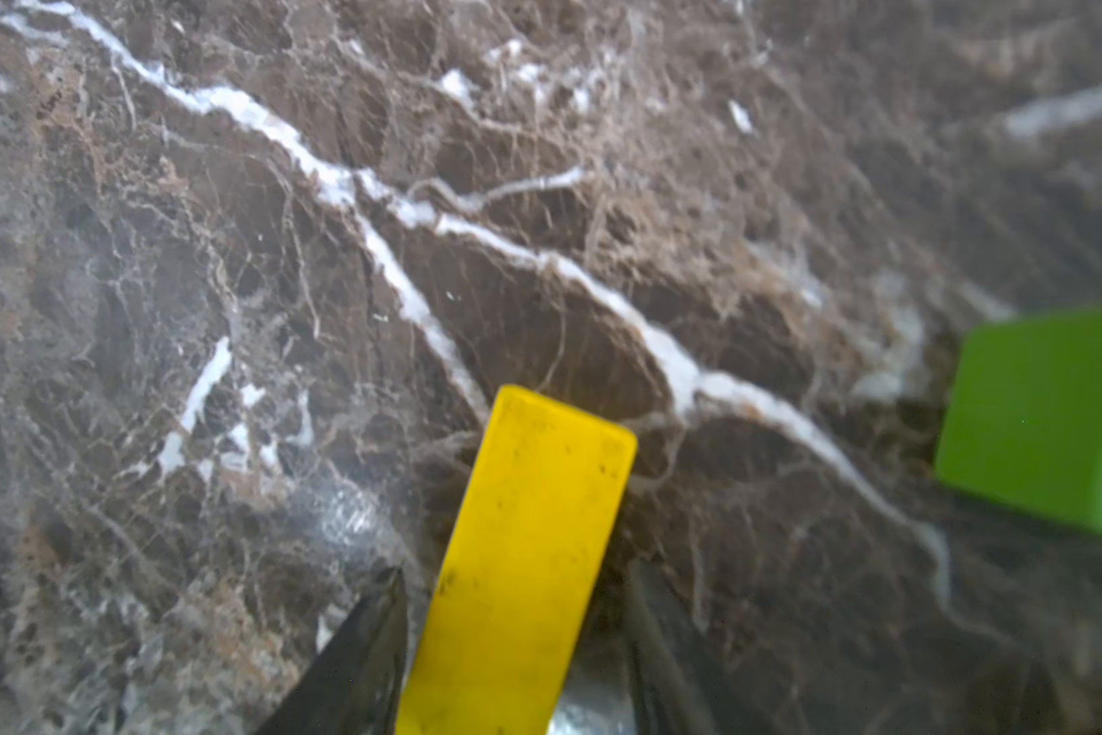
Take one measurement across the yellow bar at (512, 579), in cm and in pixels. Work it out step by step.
Actual span ≈ 2.9 cm
Endpoints: (444, 557), (587, 603)
Span in pixels = √((587 − 444)² + (603 − 557)²) = 150 px
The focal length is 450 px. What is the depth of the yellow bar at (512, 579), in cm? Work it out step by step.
Distance = focal length × actual span ÷ span in pixels = 450 × 2.9 ÷ 150 = 8.7 cm
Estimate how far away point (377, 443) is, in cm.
11.3
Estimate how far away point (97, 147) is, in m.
0.140
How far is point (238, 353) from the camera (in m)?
0.123
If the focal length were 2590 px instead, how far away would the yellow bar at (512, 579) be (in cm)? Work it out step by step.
Distance = focal length × actual span ÷ span in pixels = 2590 × 2.9 ÷ 150 = 50.1 cm
